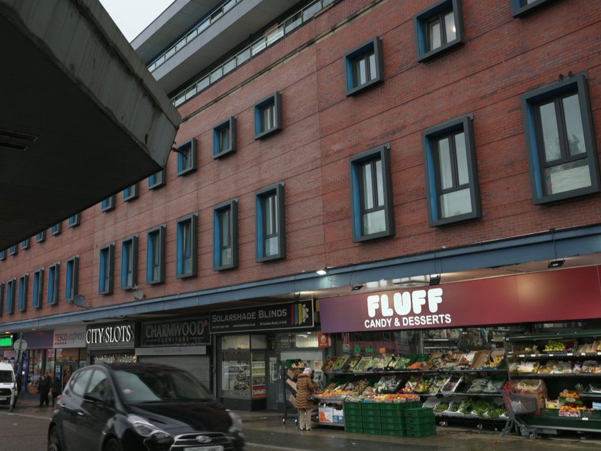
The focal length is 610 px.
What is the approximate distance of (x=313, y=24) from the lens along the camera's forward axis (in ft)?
64.2

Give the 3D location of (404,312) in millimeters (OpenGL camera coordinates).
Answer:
(2679, -2251, -16044)

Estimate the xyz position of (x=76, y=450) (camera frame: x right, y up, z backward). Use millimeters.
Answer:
(-3273, -3288, -8761)

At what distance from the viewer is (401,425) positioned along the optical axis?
13547mm

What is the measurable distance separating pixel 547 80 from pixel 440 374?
724cm

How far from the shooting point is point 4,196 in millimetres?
7963

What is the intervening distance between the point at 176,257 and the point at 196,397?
15.4m

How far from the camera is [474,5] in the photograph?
14971 mm

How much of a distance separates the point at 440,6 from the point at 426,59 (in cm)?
134

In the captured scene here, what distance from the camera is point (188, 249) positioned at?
23.6 meters

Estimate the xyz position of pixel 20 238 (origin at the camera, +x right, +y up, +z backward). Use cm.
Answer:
(-503, -24, -1071)

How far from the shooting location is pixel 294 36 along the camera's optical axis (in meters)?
20.3

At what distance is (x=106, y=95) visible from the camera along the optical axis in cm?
554

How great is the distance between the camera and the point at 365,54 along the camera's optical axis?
1769 centimetres

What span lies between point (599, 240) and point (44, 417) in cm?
1939

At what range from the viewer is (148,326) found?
90.4 feet

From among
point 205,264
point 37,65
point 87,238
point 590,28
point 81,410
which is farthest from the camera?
point 87,238

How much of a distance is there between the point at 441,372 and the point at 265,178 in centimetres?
857

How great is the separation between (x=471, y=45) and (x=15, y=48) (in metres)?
12.5

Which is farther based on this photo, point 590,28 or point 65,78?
point 590,28

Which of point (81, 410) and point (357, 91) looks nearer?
point (81, 410)

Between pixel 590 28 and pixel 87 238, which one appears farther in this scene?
pixel 87 238

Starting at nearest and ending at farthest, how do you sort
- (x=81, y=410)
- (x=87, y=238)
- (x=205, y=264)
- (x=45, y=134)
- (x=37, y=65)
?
1. (x=37, y=65)
2. (x=45, y=134)
3. (x=81, y=410)
4. (x=205, y=264)
5. (x=87, y=238)
